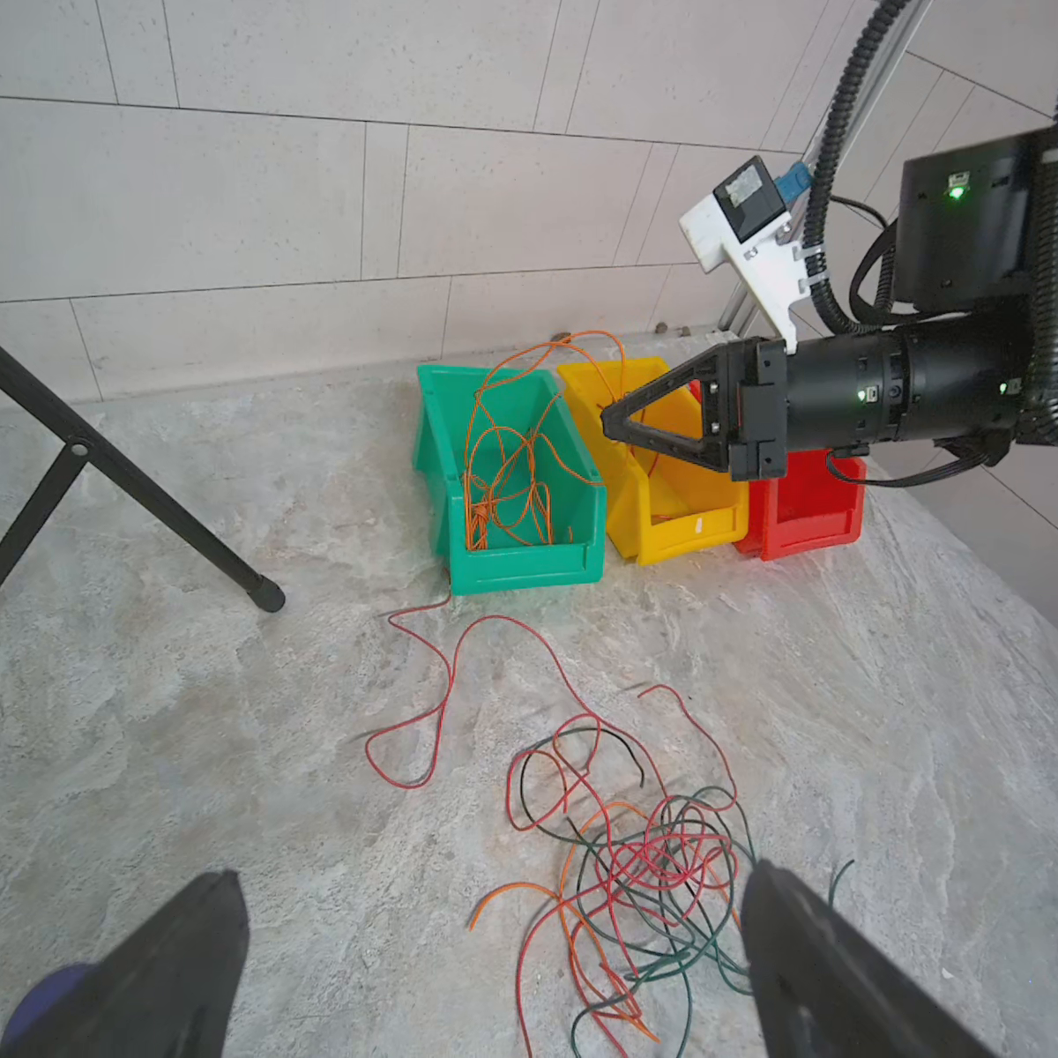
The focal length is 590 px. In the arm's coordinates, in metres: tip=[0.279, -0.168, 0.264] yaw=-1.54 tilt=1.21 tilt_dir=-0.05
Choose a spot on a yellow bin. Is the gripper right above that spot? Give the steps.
Yellow bin: at (677, 526)
Going straight down, the gripper lands at: (384, 1046)
Gap right in the picture ~ 0.193 m
Gap up in the picture ~ 0.313 m
Picture right, in the arm's axes = (cos(yaw), sin(yaw)) = (cos(-1.54), sin(-1.54)) = (0.031, -1.000)
Picture up, in the arm's axes = (-sin(yaw), cos(yaw)) = (1.000, 0.031)
Move = gap right * picture right + gap up * picture up = 0.193 * (0.031, -1.000) + 0.313 * (1.000, 0.031) = (0.319, -0.183) m
Target = tip + move = (0.279, -0.168) + (0.319, -0.183) = (0.598, -0.351) m
Length of the move = sqrt(0.319**2 + (-0.183)**2) = 0.368 m
Lined up (within 0.02 m)? 0.368 >= 0.02, so no
